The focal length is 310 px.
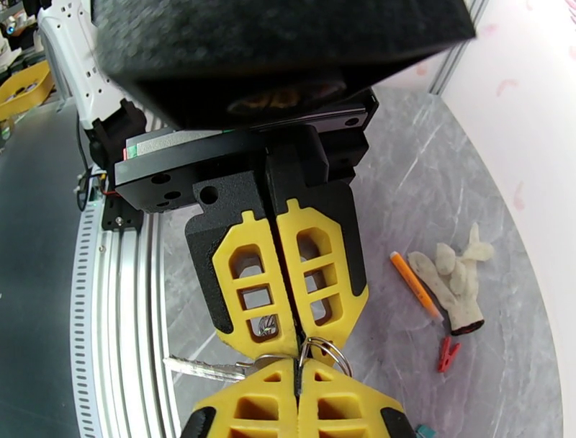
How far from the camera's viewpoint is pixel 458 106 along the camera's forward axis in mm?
715

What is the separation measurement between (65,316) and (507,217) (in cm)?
85.0

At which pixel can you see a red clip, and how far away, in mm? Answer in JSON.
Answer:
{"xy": [448, 354], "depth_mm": 372}

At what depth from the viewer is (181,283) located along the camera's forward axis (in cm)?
38.0

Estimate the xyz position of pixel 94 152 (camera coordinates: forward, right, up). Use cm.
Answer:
(31.7, -25.9, 8.8)

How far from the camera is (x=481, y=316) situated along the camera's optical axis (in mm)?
399

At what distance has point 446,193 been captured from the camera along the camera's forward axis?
550 millimetres

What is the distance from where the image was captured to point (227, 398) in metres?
0.07

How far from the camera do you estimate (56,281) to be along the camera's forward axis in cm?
33.2

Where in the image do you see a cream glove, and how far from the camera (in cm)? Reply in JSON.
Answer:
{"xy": [455, 279], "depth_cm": 41.6}

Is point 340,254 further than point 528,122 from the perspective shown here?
No

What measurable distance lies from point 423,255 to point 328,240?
1.341 feet

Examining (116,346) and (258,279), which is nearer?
(258,279)

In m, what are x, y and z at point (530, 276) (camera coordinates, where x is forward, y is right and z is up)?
(0.485, 0.501, -0.118)

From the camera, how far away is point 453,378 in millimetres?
363

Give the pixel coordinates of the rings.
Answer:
(328, 350)

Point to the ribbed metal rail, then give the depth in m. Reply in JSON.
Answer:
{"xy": [108, 302], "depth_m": 0.341}

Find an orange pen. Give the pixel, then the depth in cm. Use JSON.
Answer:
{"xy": [416, 286], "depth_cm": 42.1}

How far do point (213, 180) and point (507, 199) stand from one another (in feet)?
2.37

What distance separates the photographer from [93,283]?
1.142 ft

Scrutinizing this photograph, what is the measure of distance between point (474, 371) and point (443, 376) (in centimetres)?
6.7

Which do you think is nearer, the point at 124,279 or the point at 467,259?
the point at 124,279
